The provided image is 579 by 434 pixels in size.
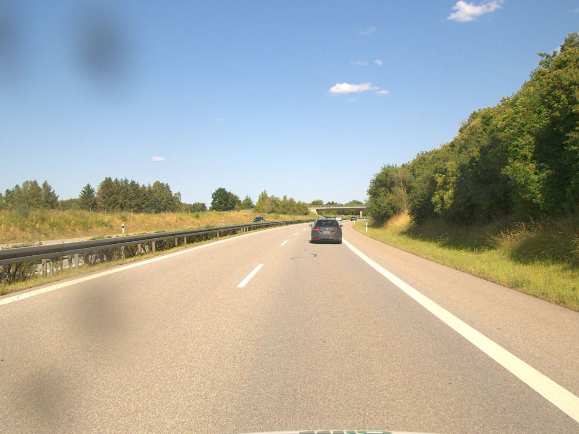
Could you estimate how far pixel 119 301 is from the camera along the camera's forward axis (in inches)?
403

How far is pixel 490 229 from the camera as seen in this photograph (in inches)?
1105

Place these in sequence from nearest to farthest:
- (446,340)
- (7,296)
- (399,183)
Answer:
(446,340)
(7,296)
(399,183)

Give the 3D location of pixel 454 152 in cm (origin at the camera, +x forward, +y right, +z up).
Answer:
(3883, 1111, 416)

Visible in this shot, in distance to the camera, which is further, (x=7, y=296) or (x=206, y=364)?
(x=7, y=296)

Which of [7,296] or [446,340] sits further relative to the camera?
[7,296]

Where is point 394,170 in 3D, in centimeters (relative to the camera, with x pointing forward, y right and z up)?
(7696, 1392, 594)

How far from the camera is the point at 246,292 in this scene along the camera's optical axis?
1166 centimetres

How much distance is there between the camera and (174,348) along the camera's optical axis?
6679 millimetres

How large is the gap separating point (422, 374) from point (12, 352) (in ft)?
14.3

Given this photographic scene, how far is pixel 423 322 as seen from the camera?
8528 mm

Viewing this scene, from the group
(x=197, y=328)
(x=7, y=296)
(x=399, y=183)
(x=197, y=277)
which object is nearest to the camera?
(x=197, y=328)

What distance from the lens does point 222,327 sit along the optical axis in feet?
26.0

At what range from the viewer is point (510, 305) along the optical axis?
33.5 ft

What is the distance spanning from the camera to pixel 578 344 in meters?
7.02

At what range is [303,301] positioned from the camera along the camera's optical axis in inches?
414

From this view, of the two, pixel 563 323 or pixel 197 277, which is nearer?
pixel 563 323

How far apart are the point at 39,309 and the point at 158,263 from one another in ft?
28.6

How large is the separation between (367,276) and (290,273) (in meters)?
2.00

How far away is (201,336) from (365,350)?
6.79 ft

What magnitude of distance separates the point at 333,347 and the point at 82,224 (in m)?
57.9

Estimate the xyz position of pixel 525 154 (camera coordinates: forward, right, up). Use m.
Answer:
(23.68, 9.72, 2.43)

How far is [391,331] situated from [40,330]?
4.57 meters
